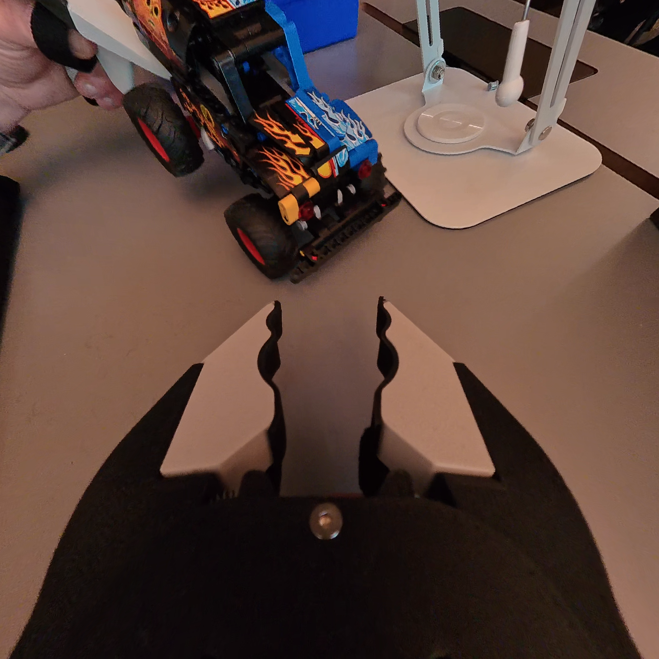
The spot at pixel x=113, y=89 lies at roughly 23.9cm from the camera.
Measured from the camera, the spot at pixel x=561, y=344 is 16.9cm away.
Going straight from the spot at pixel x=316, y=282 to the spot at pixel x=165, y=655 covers 19.0cm.
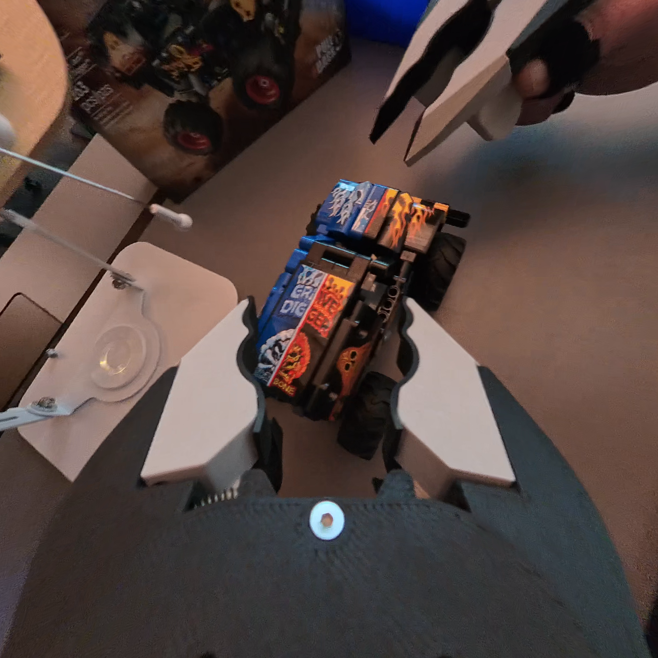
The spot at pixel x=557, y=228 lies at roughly 22.4cm from the camera.
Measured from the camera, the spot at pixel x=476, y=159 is 25.5cm away.
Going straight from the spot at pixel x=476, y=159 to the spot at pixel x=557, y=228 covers 9.5cm.
